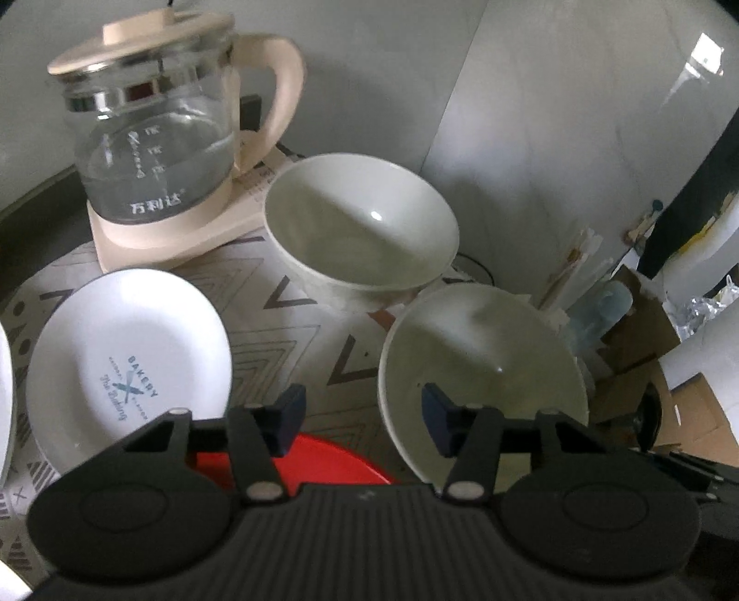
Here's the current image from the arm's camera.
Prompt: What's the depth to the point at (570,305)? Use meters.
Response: Approx. 0.638m.

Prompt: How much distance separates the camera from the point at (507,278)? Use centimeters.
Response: Approx. 95.2cm.

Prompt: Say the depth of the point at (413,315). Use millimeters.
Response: Approx. 220mm.

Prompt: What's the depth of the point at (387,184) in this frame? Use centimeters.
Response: Approx. 30.7cm.

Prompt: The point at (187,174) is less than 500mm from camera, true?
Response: Yep.

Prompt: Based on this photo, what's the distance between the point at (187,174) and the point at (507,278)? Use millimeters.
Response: Approx. 914mm.

